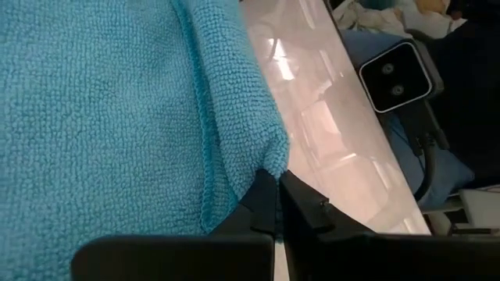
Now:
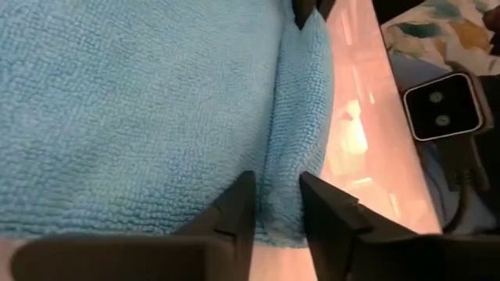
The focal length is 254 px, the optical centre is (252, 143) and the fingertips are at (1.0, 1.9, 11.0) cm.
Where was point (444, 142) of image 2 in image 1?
[403, 109]
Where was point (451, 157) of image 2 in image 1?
[412, 123]
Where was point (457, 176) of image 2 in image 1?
[419, 140]
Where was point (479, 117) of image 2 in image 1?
[429, 82]
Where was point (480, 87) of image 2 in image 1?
[427, 53]
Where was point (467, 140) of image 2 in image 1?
[423, 105]
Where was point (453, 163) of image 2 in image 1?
[414, 129]
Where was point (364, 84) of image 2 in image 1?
[322, 66]
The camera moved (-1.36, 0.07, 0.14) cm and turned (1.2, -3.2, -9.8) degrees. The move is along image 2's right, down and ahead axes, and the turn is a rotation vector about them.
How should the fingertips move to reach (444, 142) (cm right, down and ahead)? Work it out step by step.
In image 1: (403, 109)
Lens distortion: small, but there's too little parallax to triangulate reliably
Depth by eye ≈ 18.9 cm
Right of the camera ≈ 14.6 cm
Down from the camera ≈ -0.1 cm
From the fingertips = (right, down, depth) - fingertips = (14.6, -0.1, 18.9) - (1.0, 1.9, 11.0) = (13.6, -2.0, 7.9) cm
Would closing now pinch that exact spot? no
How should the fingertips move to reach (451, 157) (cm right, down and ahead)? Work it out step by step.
In image 1: (412, 123)
Lens distortion: small, but there's too little parallax to triangulate reliably
Depth by eye ≈ 19.0 cm
Right of the camera ≈ 15.2 cm
Down from the camera ≈ 1.1 cm
From the fingertips = (right, down, depth) - fingertips = (15.2, 1.1, 19.0) - (1.0, 1.9, 11.0) = (14.2, -0.8, 8.0) cm
Would closing now pinch that exact spot? no
